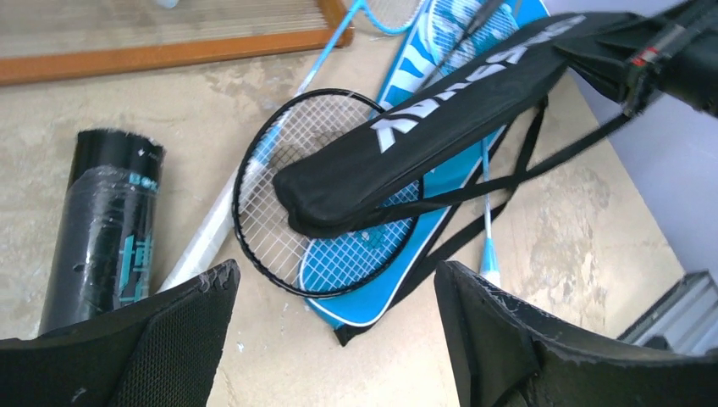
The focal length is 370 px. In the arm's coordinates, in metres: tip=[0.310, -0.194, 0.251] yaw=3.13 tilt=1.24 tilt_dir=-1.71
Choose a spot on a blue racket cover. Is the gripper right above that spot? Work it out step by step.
Blue racket cover: at (380, 279)
Where the gripper would land: (269, 318)
Error right in the image ≈ 0.110 m
Error up in the image ≈ 0.044 m
Image right, in the arm's axes = (cos(yaw), sin(yaw)) = (cos(3.13), sin(3.13)) = (-1.000, 0.012)
Image up, in the arm's axes = (-sin(yaw), cos(yaw)) = (-0.012, -1.000)
Move = error right × image right + error up × image up = 0.110 × (-1.000, 0.012) + 0.044 × (-0.012, -1.000) = (-0.111, -0.043) m
New position = tip + move = (0.310, -0.194) + (-0.111, -0.043) = (0.199, -0.237) m
Distance to move = √((-0.111)² + (-0.043)²) = 0.119 m
Lined up (within 0.02 m)? 0.119 ≥ 0.02, so no
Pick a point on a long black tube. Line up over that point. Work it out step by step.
Long black tube: at (106, 228)
Where the gripper would land: (269, 318)
Error right in the image ≈ -0.136 m
Error up in the image ≈ 0.054 m
Image right, in the arm's axes = (cos(yaw), sin(yaw)) = (cos(3.13), sin(3.13)) = (-1.000, 0.012)
Image up, in the arm's axes = (-sin(yaw), cos(yaw)) = (-0.012, -1.000)
Move = error right × image right + error up × image up = -0.136 × (-1.000, 0.012) + 0.054 × (-0.012, -1.000) = (0.135, -0.056) m
New position = tip + move = (0.310, -0.194) + (0.135, -0.056) = (0.445, -0.250) m
Distance to move = √(0.135² + (-0.056)²) = 0.146 m
Lined up to begin with (within 0.02 m)? 0.146 ≥ 0.02, so no
